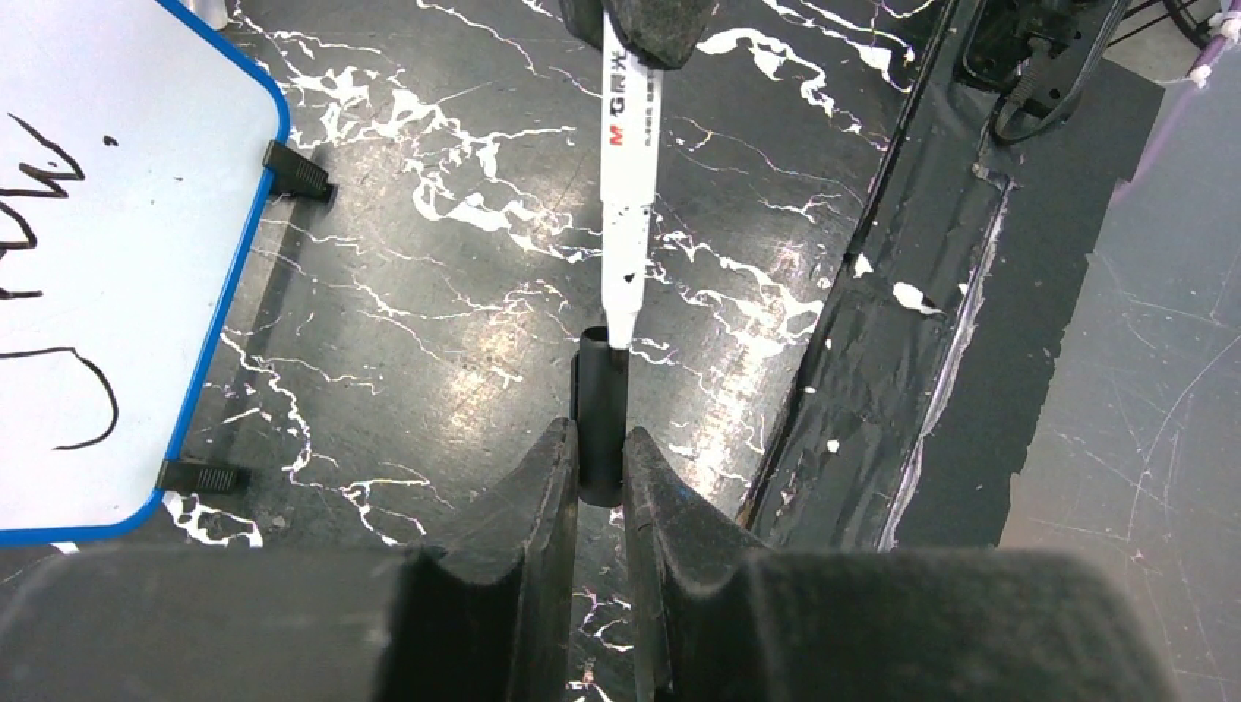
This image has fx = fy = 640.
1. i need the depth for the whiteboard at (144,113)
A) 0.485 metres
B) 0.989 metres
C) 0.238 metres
C
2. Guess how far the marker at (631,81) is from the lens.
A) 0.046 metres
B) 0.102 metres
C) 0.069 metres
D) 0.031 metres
B
